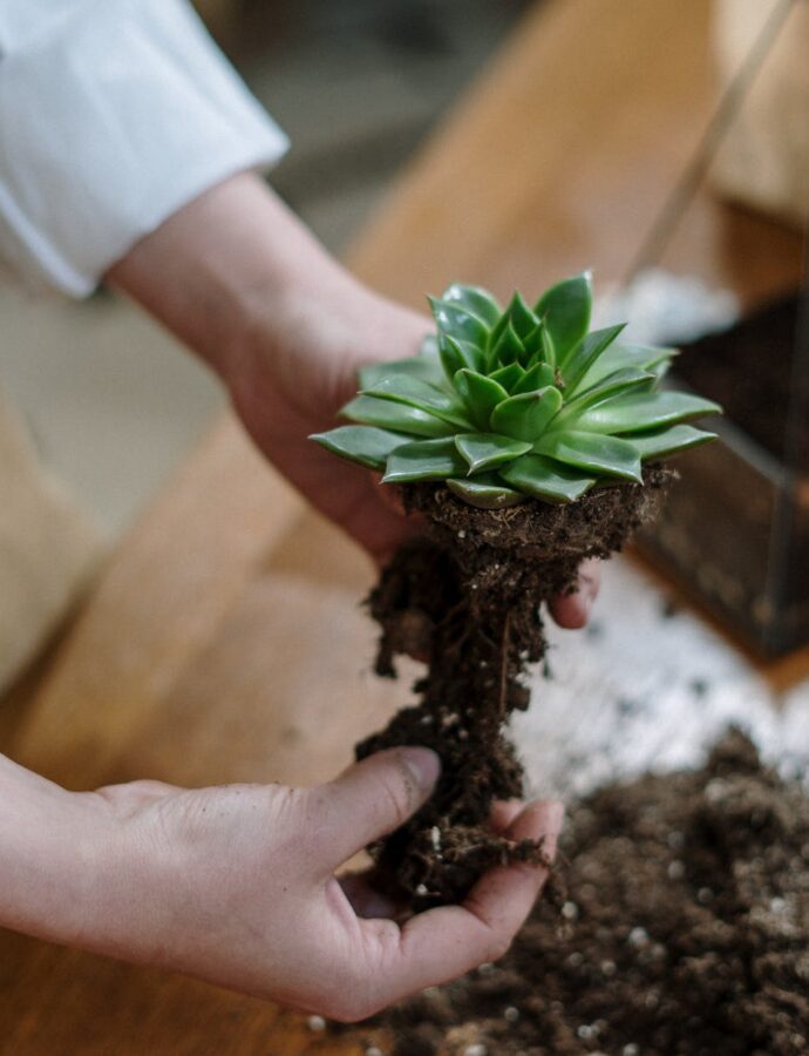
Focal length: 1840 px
[request] If you measured straight from the spot at pixel x=43, y=907 to the soil clump seen at x=480, y=661 with a ruler, what would you get?
(A) 27.2 centimetres
(B) 14.3 centimetres
[reply] B
[request] If I'm looking through this camera, how far away is the soil clump seen at x=480, y=661?
(A) 54.1 centimetres
(B) 35.3 centimetres
(C) 23.0 centimetres
(D) 82.9 centimetres
[reply] A
[request] Work out how far the green succulent rosette seen at x=519, y=403 is from the camera's viewpoint.
(A) 47.9 centimetres
(B) 23.5 centimetres
[reply] A
